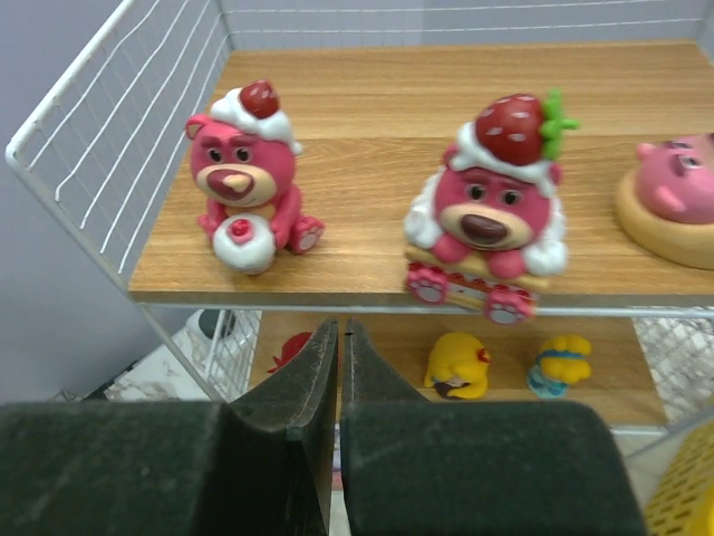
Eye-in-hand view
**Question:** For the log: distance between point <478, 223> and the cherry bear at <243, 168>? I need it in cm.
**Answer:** Approx. 7.7 centimetres

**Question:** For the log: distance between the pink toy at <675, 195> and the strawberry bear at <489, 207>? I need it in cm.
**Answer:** Approx. 7.8 centimetres

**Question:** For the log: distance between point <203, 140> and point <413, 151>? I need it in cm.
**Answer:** Approx. 10.6 centimetres

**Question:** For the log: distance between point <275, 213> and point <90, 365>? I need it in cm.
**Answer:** Approx. 57.3 centimetres

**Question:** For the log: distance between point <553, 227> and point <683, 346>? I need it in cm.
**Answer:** Approx. 57.7 centimetres

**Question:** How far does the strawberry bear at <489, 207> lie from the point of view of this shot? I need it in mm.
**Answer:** Approx. 126 millimetres

